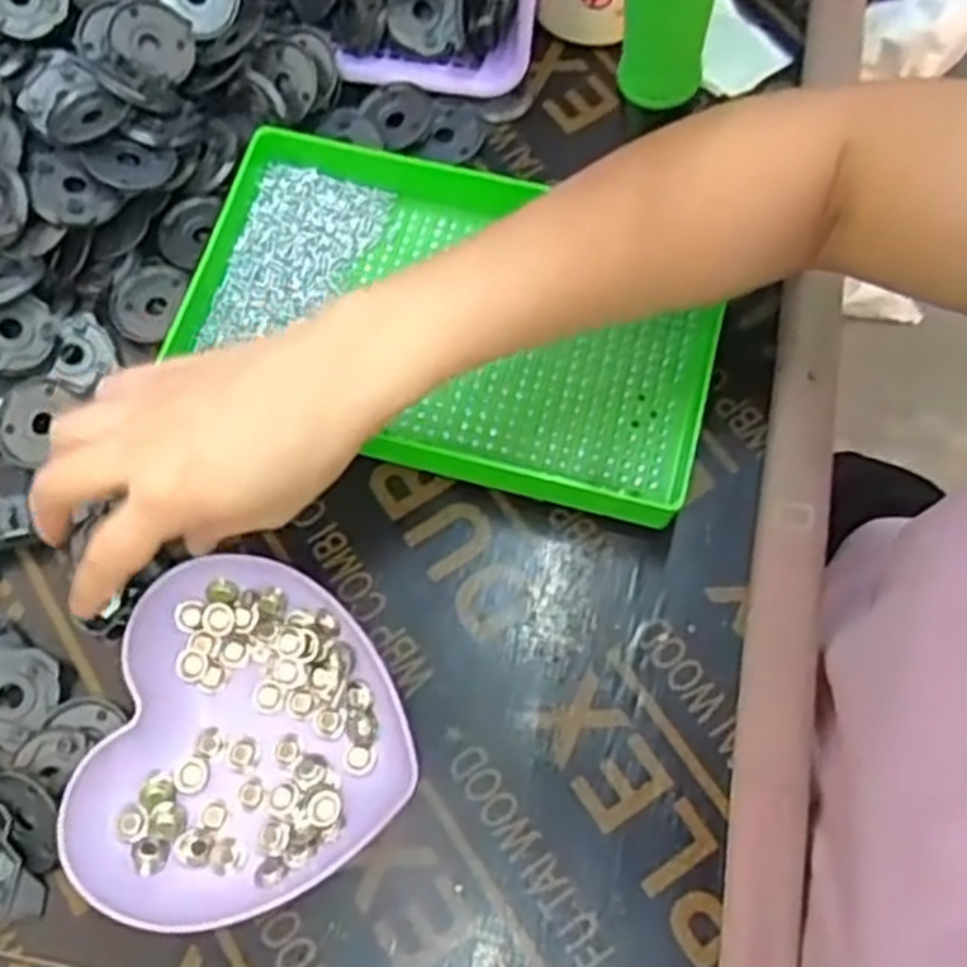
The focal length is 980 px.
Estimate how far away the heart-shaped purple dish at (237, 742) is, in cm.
41.6
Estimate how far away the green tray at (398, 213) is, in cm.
47.8
